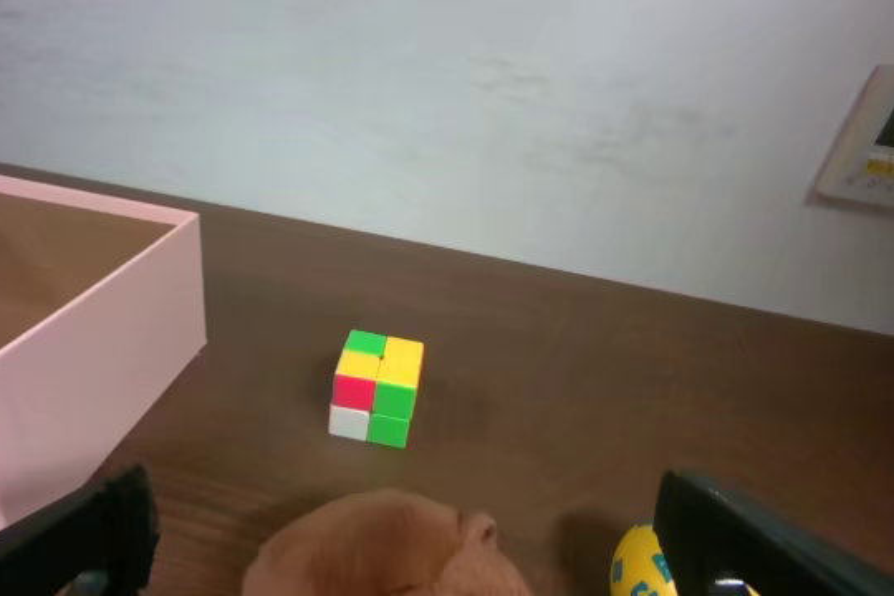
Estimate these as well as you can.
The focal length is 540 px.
**Question:** Would the lens need a shorter focus distance for the multicolour cube located at [378, 370] than for the brown plush animal located at [386, 543]?
**Answer:** No.

**Question:** Moving the brown plush animal located at [386, 543] and the multicolour cube located at [378, 370] only sideways so that one eclipses the other as seen from the camera, which gets eclipsed, the brown plush animal located at [386, 543] or the multicolour cube located at [378, 370]?
**Answer:** The multicolour cube.

